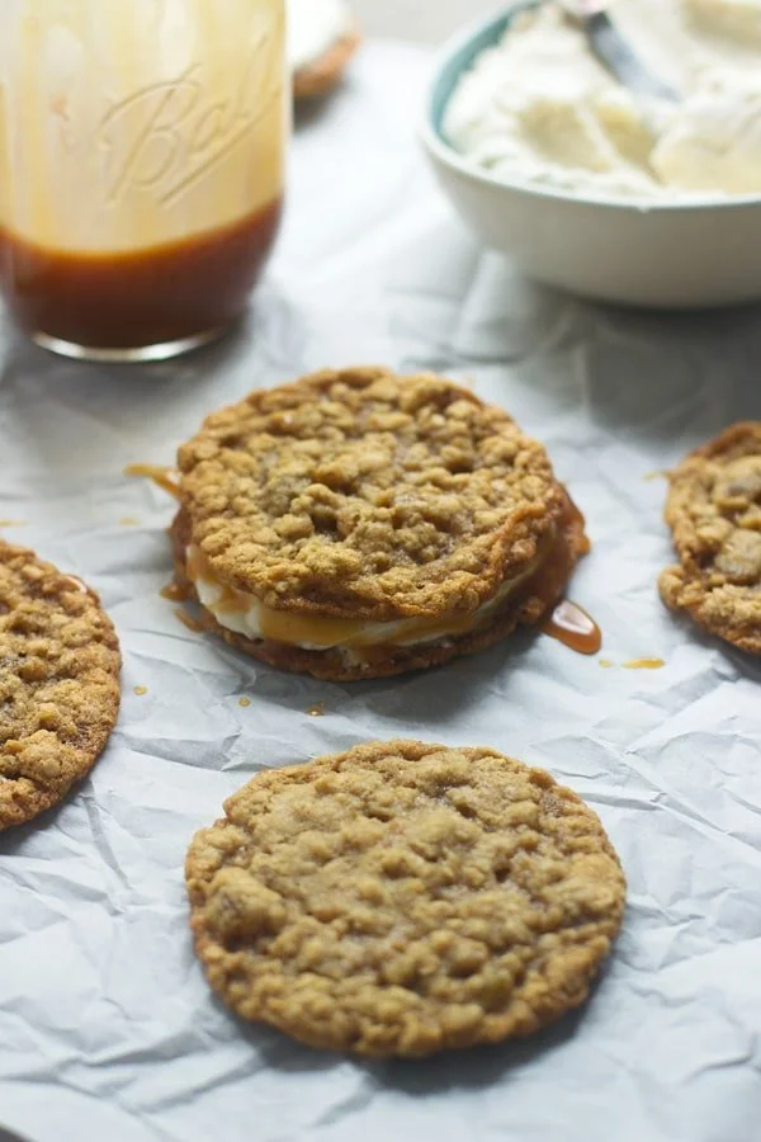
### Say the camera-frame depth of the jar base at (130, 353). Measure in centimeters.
Estimated at 57.4 cm.

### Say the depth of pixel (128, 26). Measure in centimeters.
Estimated at 51.1 cm.

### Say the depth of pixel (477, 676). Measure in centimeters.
Estimated at 48.4 cm.

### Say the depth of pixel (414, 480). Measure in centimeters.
Estimated at 50.2 cm.

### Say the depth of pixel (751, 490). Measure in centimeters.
Estimated at 51.5 cm.

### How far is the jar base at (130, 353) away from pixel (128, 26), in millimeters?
Just about 96 mm.

